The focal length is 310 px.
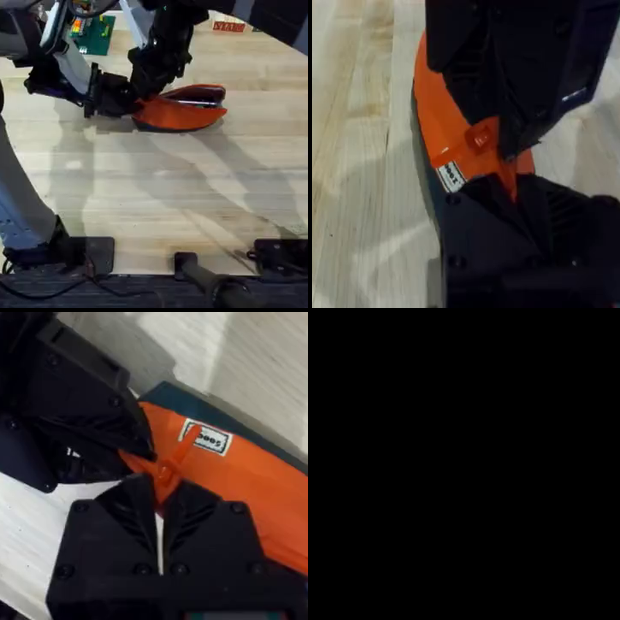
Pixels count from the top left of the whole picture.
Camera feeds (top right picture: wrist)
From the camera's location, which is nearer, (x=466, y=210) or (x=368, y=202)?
(x=466, y=210)

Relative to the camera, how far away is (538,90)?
133 mm

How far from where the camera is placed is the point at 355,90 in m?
0.35

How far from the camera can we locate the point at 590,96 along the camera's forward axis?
0.471 ft

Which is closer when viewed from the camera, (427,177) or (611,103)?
(427,177)

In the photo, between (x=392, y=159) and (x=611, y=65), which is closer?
(x=392, y=159)

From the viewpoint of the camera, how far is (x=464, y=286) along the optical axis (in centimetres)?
11.6

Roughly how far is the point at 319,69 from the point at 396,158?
0.574ft

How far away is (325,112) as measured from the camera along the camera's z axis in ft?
1.07

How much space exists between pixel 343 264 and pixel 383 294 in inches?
1.52

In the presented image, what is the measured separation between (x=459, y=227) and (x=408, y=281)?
114 millimetres

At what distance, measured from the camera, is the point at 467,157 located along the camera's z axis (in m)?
0.21

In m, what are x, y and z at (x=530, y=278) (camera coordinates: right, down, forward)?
(0.021, 0.041, 0.104)

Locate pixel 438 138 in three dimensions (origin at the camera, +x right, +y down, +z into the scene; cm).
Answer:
(-1.9, -1.1, 21.9)

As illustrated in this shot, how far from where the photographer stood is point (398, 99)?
349 millimetres

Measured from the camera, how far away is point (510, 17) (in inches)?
5.00

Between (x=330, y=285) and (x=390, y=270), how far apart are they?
0.04m
